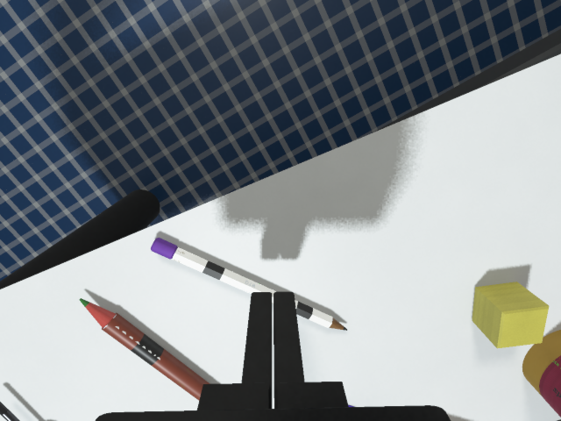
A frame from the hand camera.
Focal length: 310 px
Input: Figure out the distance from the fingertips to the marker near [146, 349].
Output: The gap is 9.4 centimetres.
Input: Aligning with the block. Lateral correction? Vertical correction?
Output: Correction is 13.1 centimetres right and 1.4 centimetres down.
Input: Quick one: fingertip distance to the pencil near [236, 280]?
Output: Around 3.0 centimetres to the pencil near [236, 280].
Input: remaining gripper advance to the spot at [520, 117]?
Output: Looks like 2.7 centimetres.
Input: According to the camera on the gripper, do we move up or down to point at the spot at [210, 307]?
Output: Should be down.
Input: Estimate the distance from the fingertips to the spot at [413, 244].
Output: I estimate 9.1 centimetres.
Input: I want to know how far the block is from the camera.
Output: 17.2 centimetres from the camera.
